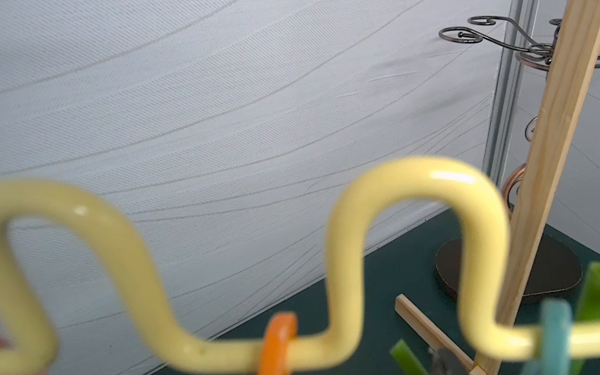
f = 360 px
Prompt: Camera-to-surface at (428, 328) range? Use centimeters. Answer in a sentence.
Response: Judging by eye, the surface at (428, 328) is 43.7 centimeters from the camera.

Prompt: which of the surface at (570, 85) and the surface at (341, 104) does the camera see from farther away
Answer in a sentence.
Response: In terms of distance to the camera, between the surface at (570, 85) and the surface at (341, 104) the larger belongs to the surface at (341, 104).

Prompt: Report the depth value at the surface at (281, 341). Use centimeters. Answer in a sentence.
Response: The distance from the camera to the surface at (281, 341) is 8.0 centimeters.

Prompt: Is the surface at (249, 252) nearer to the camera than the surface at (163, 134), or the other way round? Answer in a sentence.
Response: The nearer to the camera, of the surface at (163, 134) and the surface at (249, 252), is the surface at (163, 134).

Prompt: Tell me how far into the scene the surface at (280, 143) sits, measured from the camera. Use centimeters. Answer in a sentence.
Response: Along the camera's viewing axis, the surface at (280, 143) is 45.3 centimeters out.

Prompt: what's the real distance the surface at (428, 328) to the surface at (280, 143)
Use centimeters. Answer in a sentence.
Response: From the surface at (428, 328) to the surface at (280, 143) it is 28.5 centimeters.

